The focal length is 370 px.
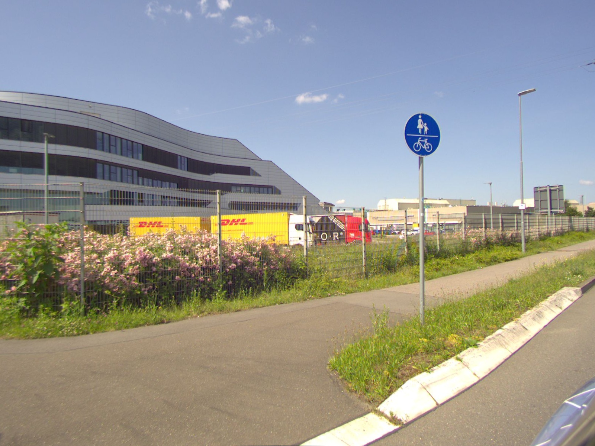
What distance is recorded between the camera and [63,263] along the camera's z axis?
609 cm

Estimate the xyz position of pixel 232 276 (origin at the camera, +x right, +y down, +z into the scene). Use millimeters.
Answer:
(-1357, 1068, 7592)

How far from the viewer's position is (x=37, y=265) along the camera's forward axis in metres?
5.64

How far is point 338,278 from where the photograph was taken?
858 centimetres

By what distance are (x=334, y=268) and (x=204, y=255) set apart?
415 cm

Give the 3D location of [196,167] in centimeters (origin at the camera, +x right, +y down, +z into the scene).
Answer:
(-2131, -1126, 7663)

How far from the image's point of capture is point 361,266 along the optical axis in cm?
1088

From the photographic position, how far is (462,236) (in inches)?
639

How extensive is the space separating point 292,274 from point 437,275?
5.28m

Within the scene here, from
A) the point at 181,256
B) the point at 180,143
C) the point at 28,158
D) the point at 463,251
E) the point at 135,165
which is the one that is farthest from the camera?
the point at 180,143

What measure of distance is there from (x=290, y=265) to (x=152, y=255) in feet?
11.0

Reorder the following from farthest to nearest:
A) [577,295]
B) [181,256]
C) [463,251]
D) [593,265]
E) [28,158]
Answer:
[28,158]
[463,251]
[593,265]
[577,295]
[181,256]

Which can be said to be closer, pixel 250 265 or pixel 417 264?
pixel 250 265

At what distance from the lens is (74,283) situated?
551 cm

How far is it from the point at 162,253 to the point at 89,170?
52292mm

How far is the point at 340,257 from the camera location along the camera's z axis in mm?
11745

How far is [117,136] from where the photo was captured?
55855mm

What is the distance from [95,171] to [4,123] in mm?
11542

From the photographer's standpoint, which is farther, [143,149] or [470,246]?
[143,149]

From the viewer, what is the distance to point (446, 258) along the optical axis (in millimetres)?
14255

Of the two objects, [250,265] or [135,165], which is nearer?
[250,265]

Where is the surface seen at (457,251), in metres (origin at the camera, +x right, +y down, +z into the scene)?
(6.56, 1.13, 15.53)

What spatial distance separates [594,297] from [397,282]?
404 cm
